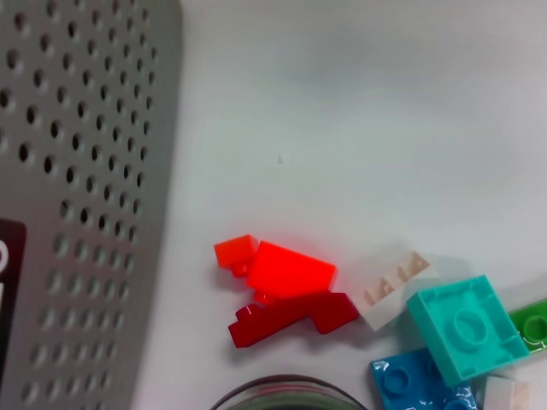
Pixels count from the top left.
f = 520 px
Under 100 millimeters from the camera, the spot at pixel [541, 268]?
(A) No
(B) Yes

(A)

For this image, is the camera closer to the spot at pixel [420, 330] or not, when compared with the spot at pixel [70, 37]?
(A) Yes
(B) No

(B)

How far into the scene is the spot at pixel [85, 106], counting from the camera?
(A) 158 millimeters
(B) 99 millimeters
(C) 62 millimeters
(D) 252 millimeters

(A)

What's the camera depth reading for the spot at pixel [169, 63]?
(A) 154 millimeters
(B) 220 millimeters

(B)

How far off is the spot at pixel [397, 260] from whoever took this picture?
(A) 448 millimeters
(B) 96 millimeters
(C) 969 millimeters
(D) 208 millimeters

(D)

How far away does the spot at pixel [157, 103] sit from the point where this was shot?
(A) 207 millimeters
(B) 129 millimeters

(A)

